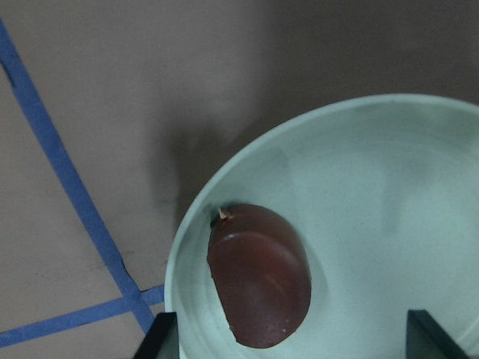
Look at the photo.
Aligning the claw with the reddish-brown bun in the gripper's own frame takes 0.5 in left and 0.7 in up.
